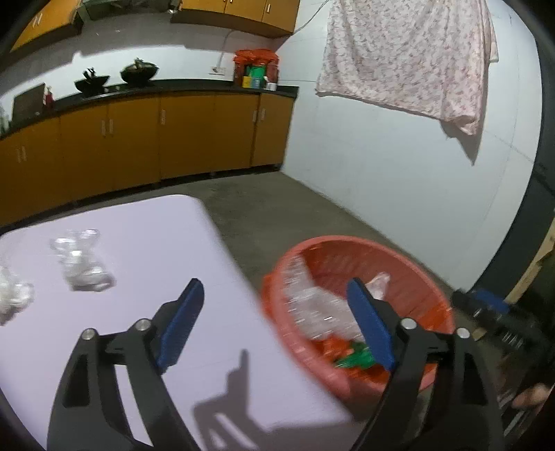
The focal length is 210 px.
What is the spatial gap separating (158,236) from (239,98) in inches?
59.07

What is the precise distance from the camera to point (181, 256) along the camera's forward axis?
254 millimetres

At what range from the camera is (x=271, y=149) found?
6.053 feet

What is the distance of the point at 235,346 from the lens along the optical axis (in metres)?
0.17

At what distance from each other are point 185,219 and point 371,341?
0.32 meters

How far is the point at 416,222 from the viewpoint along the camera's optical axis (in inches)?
44.33

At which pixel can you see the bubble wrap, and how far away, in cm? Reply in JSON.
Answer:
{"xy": [312, 305], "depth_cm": 24.0}

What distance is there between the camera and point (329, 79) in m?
1.31

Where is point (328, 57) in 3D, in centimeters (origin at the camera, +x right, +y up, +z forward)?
(40.3, 131.8, 123.6)

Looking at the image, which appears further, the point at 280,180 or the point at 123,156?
the point at 280,180

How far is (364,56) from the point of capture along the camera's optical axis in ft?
3.36

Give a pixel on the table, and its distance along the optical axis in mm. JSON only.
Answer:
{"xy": [145, 243], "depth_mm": 259}

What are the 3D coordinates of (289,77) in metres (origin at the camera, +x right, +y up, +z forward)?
(0.118, 1.403, 1.648)

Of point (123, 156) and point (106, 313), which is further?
point (123, 156)

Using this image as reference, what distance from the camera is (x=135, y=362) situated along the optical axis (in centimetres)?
4.6

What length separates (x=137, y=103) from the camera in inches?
38.68

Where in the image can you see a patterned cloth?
[409,55]

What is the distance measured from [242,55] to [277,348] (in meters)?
2.22

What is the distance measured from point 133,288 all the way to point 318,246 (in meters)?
0.26

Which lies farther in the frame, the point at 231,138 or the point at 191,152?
the point at 231,138
